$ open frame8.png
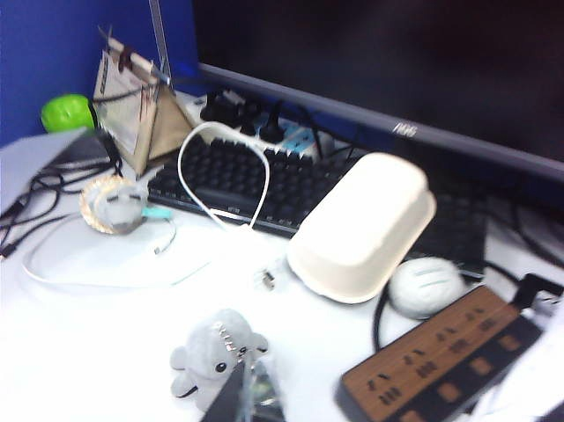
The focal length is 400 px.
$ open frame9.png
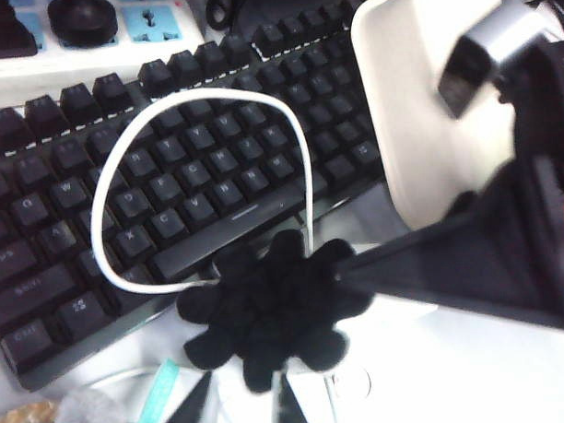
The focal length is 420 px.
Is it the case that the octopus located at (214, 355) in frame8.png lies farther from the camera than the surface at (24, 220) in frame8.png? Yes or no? No
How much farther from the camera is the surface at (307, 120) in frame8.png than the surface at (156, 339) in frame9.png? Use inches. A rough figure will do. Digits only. 17
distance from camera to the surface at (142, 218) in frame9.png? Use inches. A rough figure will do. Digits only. 9
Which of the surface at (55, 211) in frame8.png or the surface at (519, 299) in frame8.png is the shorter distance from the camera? surface at (519, 299) in frame8.png
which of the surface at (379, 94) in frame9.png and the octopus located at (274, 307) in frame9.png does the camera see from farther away surface at (379, 94) in frame9.png
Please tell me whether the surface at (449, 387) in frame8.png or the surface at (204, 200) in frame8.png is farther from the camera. surface at (204, 200) in frame8.png
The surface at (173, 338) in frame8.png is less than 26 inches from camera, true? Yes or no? Yes
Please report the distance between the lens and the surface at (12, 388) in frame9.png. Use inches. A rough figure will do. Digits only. 8
